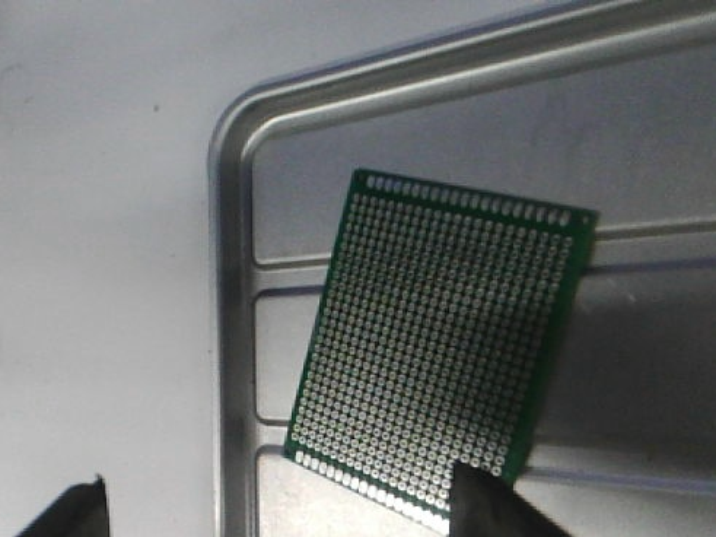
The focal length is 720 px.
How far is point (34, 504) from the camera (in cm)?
26.6
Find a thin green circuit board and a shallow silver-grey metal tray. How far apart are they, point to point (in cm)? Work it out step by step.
Thin green circuit board: pixel (451, 288), depth: about 17.1 cm
Shallow silver-grey metal tray: pixel (591, 105), depth: about 15.5 cm
Offset across the image: about 4.6 cm
Depth offset = 17.1 - 15.5 = 1.6 cm
Distance = sqrt(offset across the image^2 + depth offset^2) = sqrt(4.6^2 + 1.6^2) = 4.9 cm
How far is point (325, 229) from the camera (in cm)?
19.2
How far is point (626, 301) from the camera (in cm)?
15.1
